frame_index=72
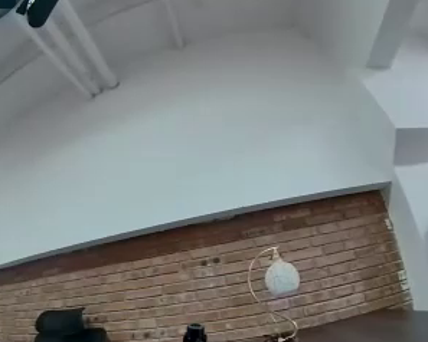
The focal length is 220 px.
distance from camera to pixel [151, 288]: 1.05 meters.
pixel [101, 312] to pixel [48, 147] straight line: 1.46 meters.
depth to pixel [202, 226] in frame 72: 1.22 meters.
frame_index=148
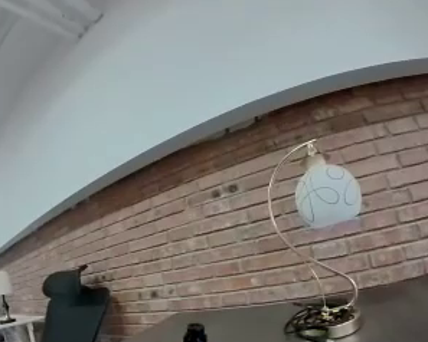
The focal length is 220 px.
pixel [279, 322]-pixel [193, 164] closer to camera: Pixel [279, 322].
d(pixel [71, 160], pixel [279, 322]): 1.28 meters.
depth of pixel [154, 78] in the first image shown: 1.83 meters.
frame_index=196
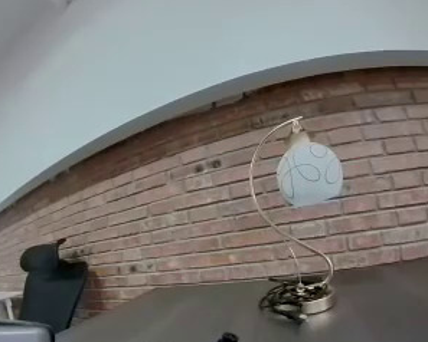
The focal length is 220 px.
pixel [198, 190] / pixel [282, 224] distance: 0.34 meters.
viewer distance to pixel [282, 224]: 0.71 meters.
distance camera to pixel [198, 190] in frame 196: 0.84 meters.
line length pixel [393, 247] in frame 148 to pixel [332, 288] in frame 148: 0.24 meters.
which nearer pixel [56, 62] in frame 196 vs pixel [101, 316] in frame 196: Pixel [101, 316] in frame 196.
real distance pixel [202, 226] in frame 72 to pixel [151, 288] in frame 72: 0.46 meters.
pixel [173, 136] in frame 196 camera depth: 0.93 meters.
